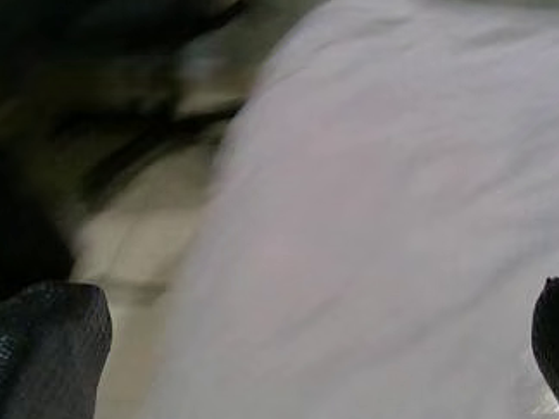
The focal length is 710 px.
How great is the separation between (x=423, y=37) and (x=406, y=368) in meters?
0.634

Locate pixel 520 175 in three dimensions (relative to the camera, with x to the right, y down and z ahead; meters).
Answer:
(0.237, -0.034, 0.686)

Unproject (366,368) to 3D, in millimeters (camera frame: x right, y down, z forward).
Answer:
(59, 109, 470)

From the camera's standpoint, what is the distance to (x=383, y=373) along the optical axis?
464 millimetres

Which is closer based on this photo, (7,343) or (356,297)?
(7,343)

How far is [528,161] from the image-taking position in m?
0.711

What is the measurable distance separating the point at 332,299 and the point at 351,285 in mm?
23

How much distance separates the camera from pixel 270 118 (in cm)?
81.3

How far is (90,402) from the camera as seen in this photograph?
9.7 centimetres

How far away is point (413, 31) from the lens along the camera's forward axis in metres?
0.991

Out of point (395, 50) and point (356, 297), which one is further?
point (395, 50)

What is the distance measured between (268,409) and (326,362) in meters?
0.057

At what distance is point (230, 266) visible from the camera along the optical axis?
0.578 meters

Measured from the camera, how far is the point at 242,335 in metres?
0.505

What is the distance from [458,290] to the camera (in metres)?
0.535

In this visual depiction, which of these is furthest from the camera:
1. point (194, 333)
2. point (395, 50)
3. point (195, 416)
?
point (395, 50)

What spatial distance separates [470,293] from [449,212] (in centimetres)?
11.5

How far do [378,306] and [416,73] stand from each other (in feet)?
1.523

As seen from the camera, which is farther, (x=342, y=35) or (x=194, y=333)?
(x=342, y=35)

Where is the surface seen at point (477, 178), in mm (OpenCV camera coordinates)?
(193, -30, 680)

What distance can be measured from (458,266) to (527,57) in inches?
19.07

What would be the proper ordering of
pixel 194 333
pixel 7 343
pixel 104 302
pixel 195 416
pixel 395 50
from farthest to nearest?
pixel 395 50 → pixel 194 333 → pixel 195 416 → pixel 104 302 → pixel 7 343

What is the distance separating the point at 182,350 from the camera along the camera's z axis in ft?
1.627
